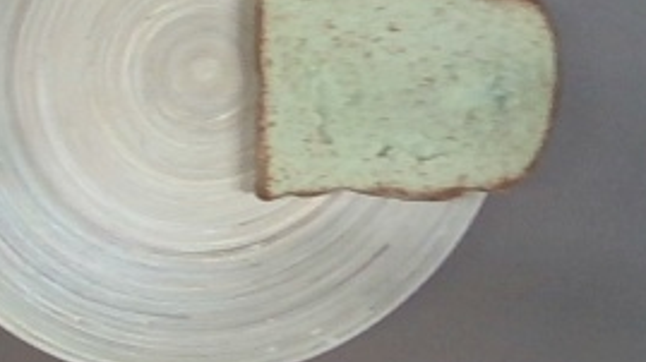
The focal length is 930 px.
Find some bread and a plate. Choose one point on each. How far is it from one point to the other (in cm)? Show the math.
Bread: pixel (407, 80), depth ≈ 43.9 cm
Plate: pixel (66, 41), depth ≈ 43.9 cm
Difference across the image ≈ 16.2 cm
Depth difference = 43.9 − 43.9 = 0.0 cm
Distance = √(difference across the image² + depth difference²) = √(16.2² + 0.0²) = 16.2 cm
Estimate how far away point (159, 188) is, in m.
0.468
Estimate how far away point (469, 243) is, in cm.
52.6
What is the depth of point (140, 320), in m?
0.472
